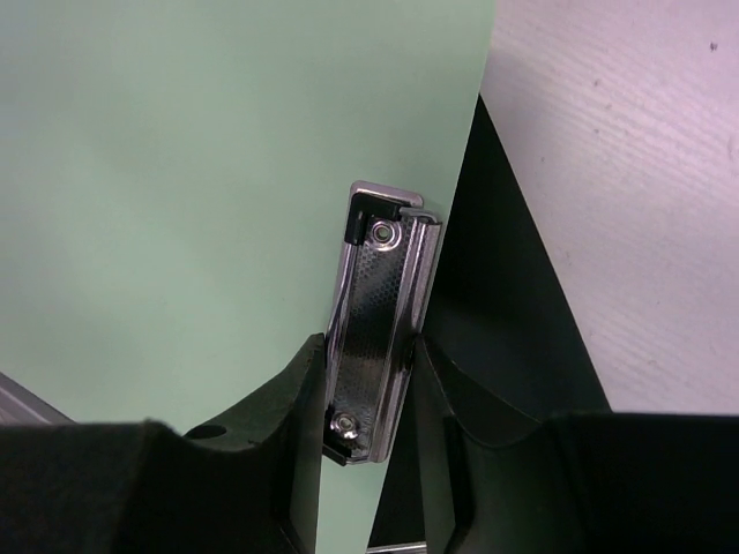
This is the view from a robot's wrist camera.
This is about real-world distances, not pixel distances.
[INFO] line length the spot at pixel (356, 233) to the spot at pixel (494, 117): 79 mm.
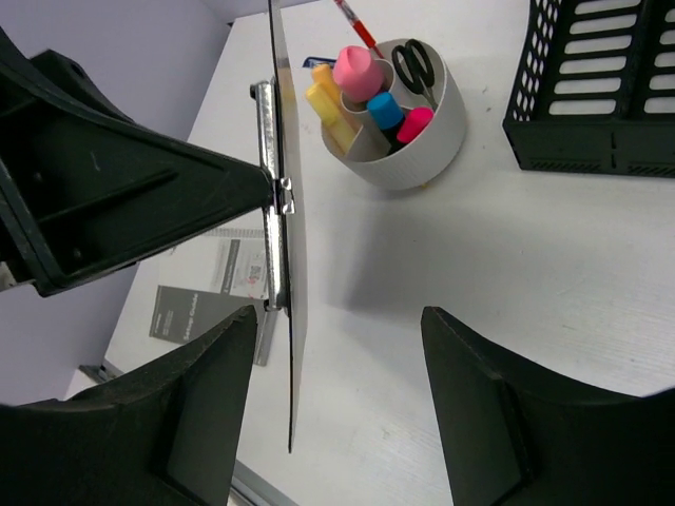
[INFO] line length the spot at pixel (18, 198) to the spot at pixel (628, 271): 417 mm.
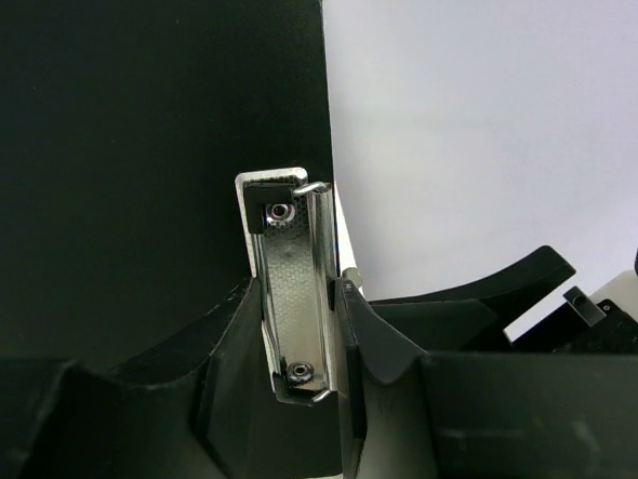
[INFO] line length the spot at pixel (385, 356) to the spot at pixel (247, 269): 77 mm.
